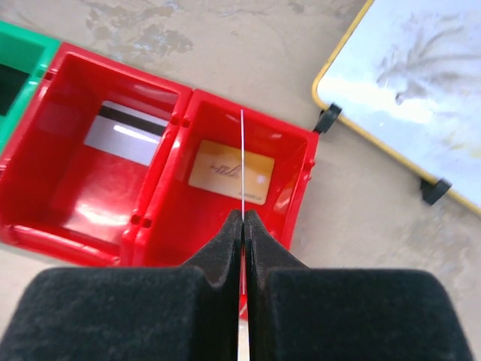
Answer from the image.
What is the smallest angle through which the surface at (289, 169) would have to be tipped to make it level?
85 degrees
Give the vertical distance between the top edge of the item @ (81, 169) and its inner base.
7.6 cm
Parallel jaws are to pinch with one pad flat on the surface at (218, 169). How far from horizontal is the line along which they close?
89 degrees
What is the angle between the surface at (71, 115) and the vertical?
2 degrees
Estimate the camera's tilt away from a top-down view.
13 degrees
